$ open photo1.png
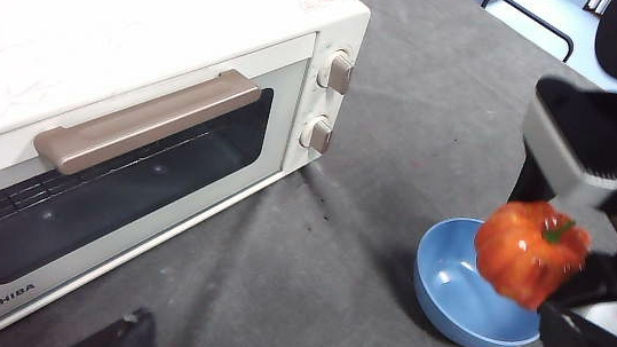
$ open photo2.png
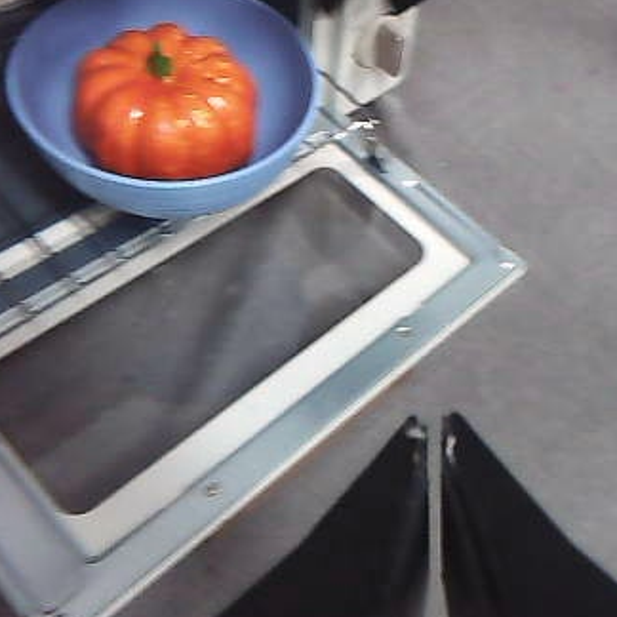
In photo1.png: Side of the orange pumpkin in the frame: right.
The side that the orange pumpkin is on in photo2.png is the left.
